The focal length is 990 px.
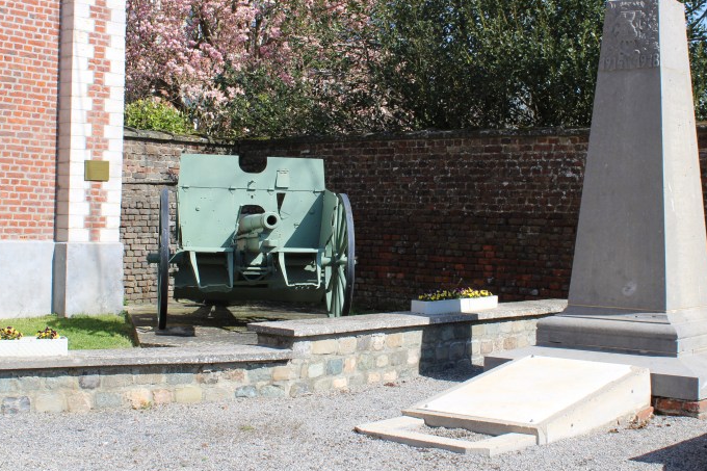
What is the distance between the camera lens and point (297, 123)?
15.9 m

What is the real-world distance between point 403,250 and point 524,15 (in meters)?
3.91

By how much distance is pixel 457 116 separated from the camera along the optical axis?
47.4 ft

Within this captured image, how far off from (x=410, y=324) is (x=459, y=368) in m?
0.75

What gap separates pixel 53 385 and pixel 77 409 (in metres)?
0.22

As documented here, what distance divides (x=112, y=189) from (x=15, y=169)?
1088 millimetres

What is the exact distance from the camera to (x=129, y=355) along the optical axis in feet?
21.1

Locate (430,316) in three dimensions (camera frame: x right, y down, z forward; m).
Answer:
(0.64, 0.67, 8.19)

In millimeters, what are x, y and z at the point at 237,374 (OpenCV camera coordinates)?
(-791, 952, 6785)

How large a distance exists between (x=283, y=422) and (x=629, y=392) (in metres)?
2.18

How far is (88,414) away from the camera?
6.20m

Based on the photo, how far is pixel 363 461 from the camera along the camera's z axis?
5.18m

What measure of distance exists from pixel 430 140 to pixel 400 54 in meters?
3.09

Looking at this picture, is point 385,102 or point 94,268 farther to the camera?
point 385,102

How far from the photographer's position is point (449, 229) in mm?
11802

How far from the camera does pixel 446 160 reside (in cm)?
1181

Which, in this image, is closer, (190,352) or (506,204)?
(190,352)

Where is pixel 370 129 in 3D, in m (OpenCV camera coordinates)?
(0.27, -1.69, 15.76)

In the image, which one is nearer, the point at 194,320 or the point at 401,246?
the point at 194,320

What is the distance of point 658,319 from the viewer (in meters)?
6.80

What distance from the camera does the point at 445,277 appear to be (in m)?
11.9

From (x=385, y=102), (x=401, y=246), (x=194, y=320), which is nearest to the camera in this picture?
(x=194, y=320)

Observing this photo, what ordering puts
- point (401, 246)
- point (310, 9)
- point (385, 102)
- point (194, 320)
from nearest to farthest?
point (194, 320), point (401, 246), point (385, 102), point (310, 9)
